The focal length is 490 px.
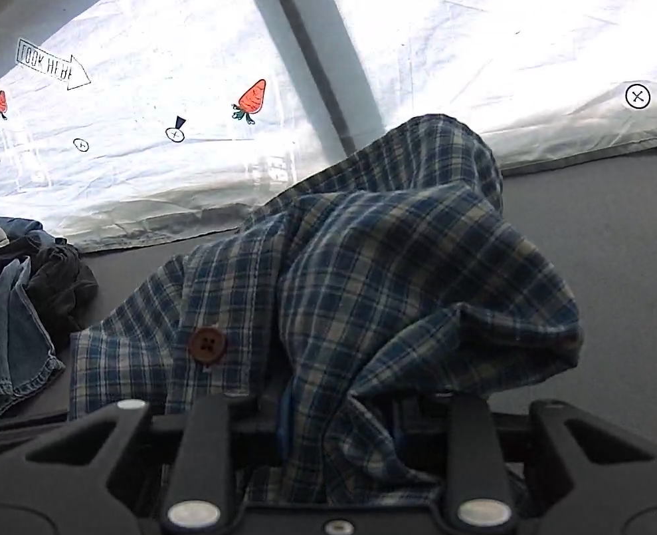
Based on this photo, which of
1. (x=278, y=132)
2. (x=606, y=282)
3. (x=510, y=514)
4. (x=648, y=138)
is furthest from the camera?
(x=278, y=132)

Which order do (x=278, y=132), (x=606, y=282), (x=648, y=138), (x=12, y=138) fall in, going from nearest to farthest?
(x=606, y=282) → (x=648, y=138) → (x=278, y=132) → (x=12, y=138)

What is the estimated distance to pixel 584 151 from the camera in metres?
0.473

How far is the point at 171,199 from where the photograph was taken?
2.428 feet

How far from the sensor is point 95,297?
68.5 cm

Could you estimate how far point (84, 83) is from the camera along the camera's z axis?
0.603m

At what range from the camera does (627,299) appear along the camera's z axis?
1.069 ft

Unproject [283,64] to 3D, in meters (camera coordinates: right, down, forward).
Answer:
(-0.051, -0.225, 0.517)

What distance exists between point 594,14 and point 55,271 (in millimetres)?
725

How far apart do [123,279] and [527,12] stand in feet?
2.084

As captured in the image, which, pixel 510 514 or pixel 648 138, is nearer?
pixel 510 514

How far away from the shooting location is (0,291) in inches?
22.22

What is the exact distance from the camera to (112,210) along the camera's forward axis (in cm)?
79.5

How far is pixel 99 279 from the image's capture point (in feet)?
2.387

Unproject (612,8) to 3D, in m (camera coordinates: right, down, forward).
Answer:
(0.281, -0.255, 0.382)

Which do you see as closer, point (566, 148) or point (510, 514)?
point (510, 514)

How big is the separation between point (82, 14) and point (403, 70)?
417 millimetres

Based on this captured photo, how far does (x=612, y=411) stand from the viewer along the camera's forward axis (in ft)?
0.881

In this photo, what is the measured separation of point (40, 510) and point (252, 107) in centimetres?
57.3

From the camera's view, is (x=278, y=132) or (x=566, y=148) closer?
(x=566, y=148)

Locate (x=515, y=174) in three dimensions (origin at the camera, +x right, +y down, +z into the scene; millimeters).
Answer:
(206, -102, 511)

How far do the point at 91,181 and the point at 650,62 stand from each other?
0.823m

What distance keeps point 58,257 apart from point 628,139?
73.7cm
